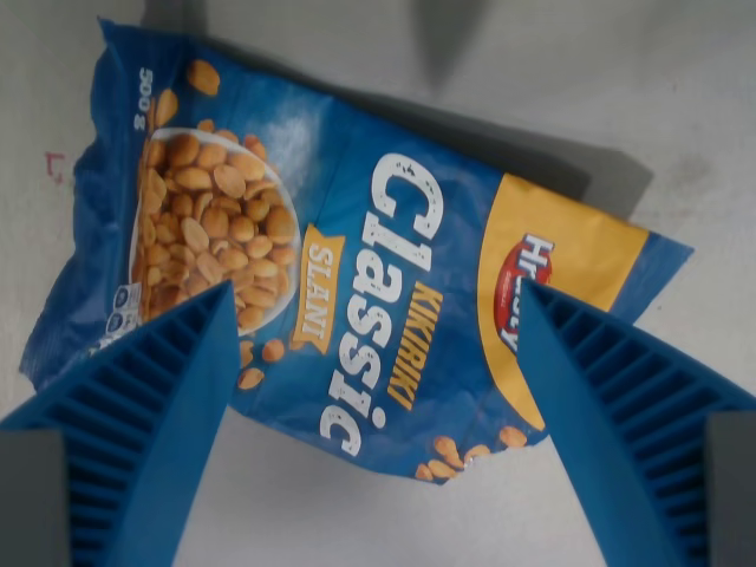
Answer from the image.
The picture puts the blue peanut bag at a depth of 277 mm.
